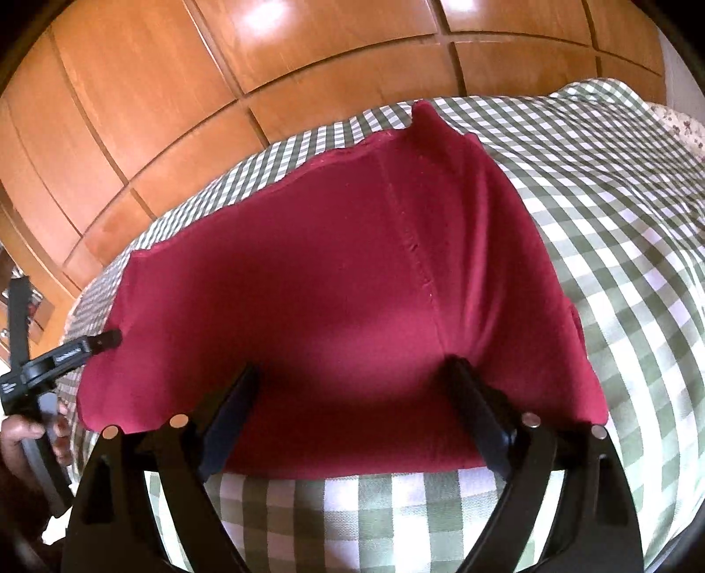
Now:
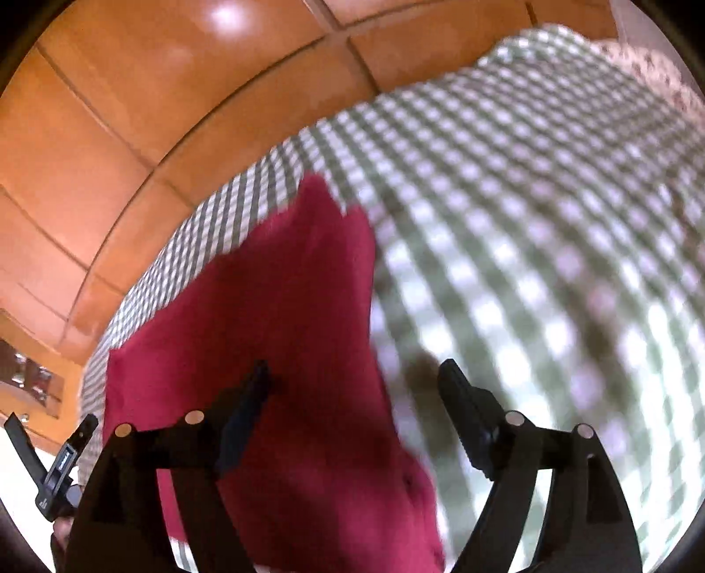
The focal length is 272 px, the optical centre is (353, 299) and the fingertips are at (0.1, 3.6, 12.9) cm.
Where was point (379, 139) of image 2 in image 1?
[474, 123]
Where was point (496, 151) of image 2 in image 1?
[569, 153]
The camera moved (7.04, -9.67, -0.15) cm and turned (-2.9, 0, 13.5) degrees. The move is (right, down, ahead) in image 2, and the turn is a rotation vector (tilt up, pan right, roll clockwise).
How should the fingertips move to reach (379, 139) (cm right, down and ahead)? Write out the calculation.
Same point in image 1: (474, 123)
Lens distortion: too large to triangulate
Estimated depth ≈ 26.1 cm
Right of the camera ≈ 2.8 cm
Down from the camera ≈ -17.5 cm
From the fingertips = (right, down, depth) − fingertips = (2.8, -17.5, 26.1) − (0.1, 3.6, 12.9) = (2.7, -21.1, 13.2) cm
Between the fingers? no
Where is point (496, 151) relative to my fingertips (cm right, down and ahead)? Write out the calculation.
Same point in image 1: (569, 153)
Lens distortion: too large to triangulate
Estimated depth ≈ 19.0 cm
Right of the camera ≈ 12.6 cm
Down from the camera ≈ -13.0 cm
From the fingertips = (right, down, depth) − fingertips = (12.6, -13.0, 19.0) − (0.1, 3.6, 12.9) = (12.5, -16.6, 6.1) cm
Between the fingers? no
